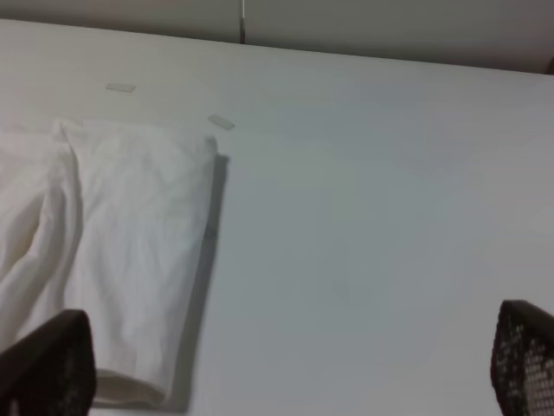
Estimate the camera's range to pixel (430, 120).
Approximately 550 mm.
depth of pixel (423, 248)
Looks like 417 mm.
Compared with pixel (168, 197), is pixel (512, 359) farther from the camera? Write 1 for yes and 0 for no.
0
